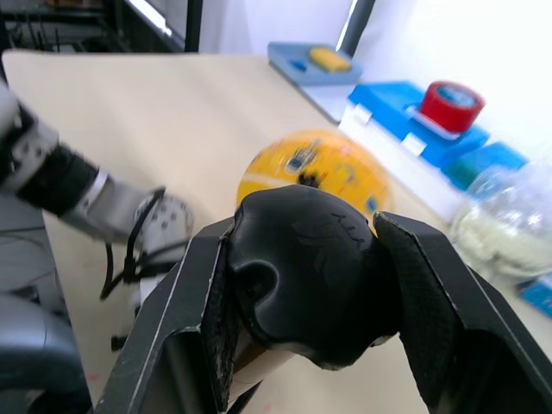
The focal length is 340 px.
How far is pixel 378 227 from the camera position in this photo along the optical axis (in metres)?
0.094

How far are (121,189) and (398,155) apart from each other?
1.429 ft

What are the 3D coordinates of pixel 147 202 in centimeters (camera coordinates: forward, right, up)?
(32.1, -12.3, 0.1)

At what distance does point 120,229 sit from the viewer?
12.05 inches

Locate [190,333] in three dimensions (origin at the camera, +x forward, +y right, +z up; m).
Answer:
(0.057, -0.015, -0.022)

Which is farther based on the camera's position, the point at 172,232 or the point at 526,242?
the point at 526,242

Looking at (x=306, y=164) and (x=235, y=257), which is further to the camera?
(x=306, y=164)

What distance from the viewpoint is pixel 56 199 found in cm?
27.6

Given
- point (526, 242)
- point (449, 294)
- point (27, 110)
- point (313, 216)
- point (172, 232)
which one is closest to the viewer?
point (449, 294)

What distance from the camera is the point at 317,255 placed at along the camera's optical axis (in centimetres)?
7.5

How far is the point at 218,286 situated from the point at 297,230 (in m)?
0.022

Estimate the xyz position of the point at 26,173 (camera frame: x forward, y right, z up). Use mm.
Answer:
(257, -192, 23)

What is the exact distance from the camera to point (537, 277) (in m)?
0.427

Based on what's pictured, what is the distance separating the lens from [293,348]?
6.8 centimetres

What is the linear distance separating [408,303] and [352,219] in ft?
0.078

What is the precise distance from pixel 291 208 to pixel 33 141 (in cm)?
26.3

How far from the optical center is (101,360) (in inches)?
11.98

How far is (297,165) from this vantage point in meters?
0.305

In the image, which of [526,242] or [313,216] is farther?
[526,242]

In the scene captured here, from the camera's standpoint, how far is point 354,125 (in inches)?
24.67

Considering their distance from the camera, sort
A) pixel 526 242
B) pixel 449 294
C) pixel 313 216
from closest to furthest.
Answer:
pixel 449 294 < pixel 313 216 < pixel 526 242

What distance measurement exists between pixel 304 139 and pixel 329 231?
0.846ft

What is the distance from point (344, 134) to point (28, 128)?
51.9cm
